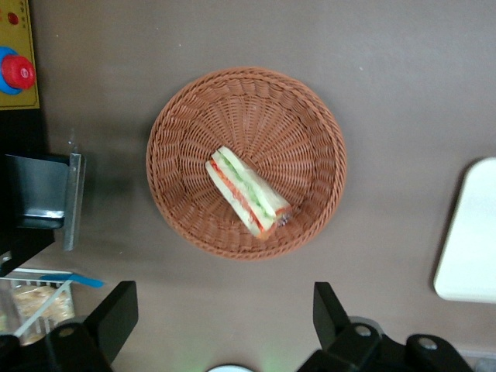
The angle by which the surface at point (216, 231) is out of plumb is 34 degrees.
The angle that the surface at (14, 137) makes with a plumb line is 4 degrees.
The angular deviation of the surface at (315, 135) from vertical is 27 degrees.
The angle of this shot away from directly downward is 19 degrees.
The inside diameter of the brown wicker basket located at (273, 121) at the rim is 0.27 m.
